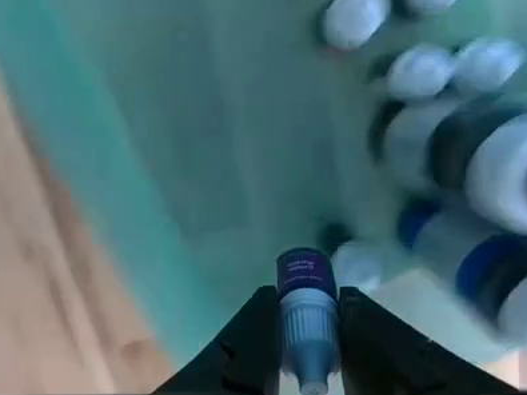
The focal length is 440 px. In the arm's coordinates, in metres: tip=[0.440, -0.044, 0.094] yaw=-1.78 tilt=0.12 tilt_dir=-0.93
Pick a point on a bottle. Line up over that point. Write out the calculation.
Bottle: pixel (306, 274)
Where the gripper would land: (311, 303)
Gap right in the picture ~ -0.002 m
Gap up in the picture ~ 0.009 m
Picture right, in the arm's axes = (cos(yaw), sin(yaw)) = (cos(-1.78), sin(-1.78)) = (-0.208, -0.978)
Picture up, in the arm's axes = (-sin(yaw), cos(yaw)) = (0.978, -0.208)
Move = gap right * picture right + gap up * picture up = -0.002 * (-0.208, -0.978) + 0.009 * (0.978, -0.208) = (0.009, 0.000) m
Goal = tip + move = (0.440, -0.044) + (0.009, 0.000) = (0.449, -0.044) m
Length of the move = sqrt(0.009**2 + 0.000**2) = 0.009 m
Already lined up (within 0.02 m)? 0.009 < 0.02, so yes
